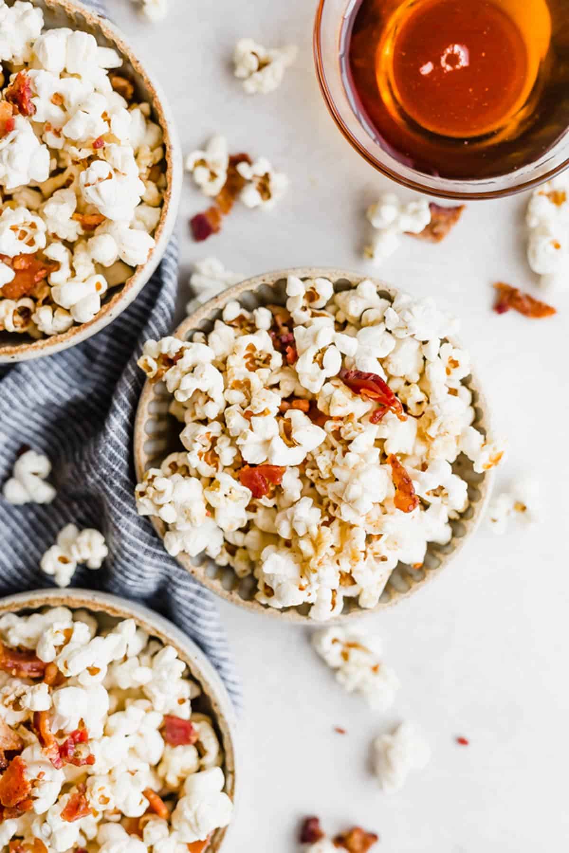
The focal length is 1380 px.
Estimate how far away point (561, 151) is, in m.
0.495
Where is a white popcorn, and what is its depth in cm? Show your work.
Location: (399, 757)
Opposite edges: (381, 787), (415, 728)
Span in the image = √((415 - 381)² + (787 - 728)²) = 68 px
Real span ≈ 2.7 cm
Distance from the camera = focal length · real span / span in the image = 1380 · 2.7 / 68 = 54.8 cm
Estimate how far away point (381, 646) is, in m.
0.546
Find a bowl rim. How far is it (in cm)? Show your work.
Location: (202, 567)
Opposite edges: (215, 298), (386, 607)
Span in the image = √((386 - 215)² + (607 - 298)²) = 353 px
Real span ≈ 12.3 cm
Distance from the camera = focal length · real span / span in the image = 1380 · 12.3 / 353 = 48.1 cm
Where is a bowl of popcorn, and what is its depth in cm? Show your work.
Location: (314, 443)
Opposite edges: (137, 420), (490, 468)
Span in the image = √((490 - 137)² + (468 - 420)²) = 356 px
Real span ≈ 12.0 cm
Distance from the camera = focal length · real span / span in the image = 1380 · 12.0 / 356 = 46.5 cm
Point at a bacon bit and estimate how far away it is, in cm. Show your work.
Location: (372, 390)
Opposite edges: (341, 369), (406, 415)
Span in the image = √((406 - 341)² + (415 - 369)²) = 80 px
Real span ≈ 2.6 cm
Distance from the camera = focal length · real span / span in the image = 1380 · 2.6 / 80 = 44.9 cm
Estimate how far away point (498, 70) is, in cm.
49.3
